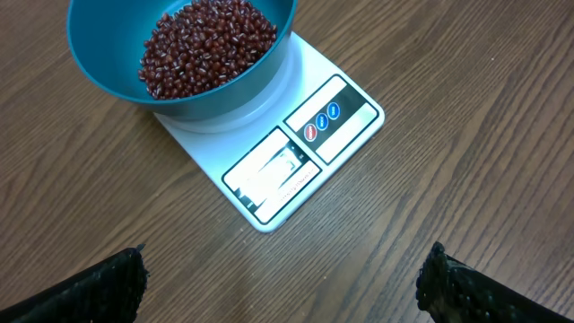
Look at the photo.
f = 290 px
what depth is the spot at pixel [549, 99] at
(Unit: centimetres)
26.2cm
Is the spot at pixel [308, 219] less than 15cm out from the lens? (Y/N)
N
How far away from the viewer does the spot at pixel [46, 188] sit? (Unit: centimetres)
28.2cm
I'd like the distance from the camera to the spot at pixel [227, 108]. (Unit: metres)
0.214m
